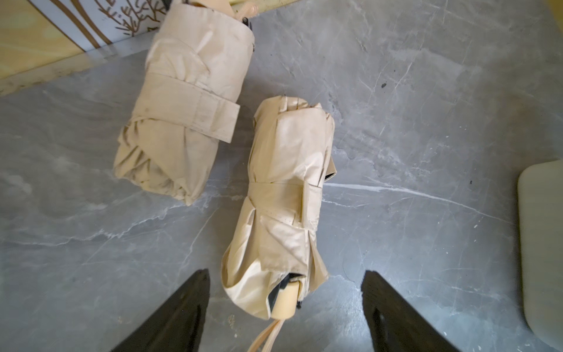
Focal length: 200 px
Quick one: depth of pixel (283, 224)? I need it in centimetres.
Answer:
The camera sees pixel (283, 224) at a depth of 14.3cm.
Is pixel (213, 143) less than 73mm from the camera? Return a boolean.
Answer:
False
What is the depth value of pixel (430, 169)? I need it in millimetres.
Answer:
The distance from the camera to pixel (430, 169) is 250mm.
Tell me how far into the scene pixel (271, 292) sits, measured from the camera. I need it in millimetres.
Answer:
Looking through the camera, pixel (271, 292) is about 136mm away.
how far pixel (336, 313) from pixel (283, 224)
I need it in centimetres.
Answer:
The vector from pixel (336, 313) to pixel (283, 224) has a length of 12.7cm.
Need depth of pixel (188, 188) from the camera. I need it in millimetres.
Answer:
The estimated depth of pixel (188, 188) from the camera is 141mm.
